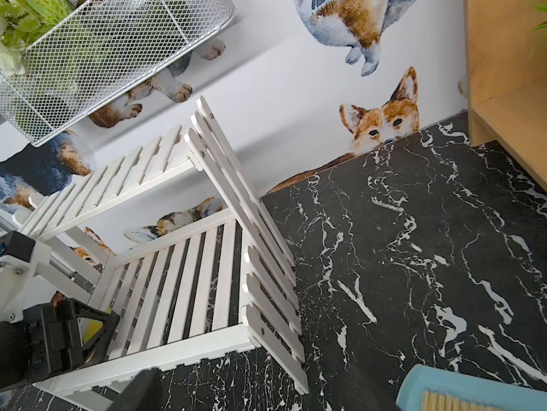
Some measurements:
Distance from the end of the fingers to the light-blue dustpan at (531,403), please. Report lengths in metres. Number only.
0.325

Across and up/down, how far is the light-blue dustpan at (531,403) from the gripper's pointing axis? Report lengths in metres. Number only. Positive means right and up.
0.251, -0.176

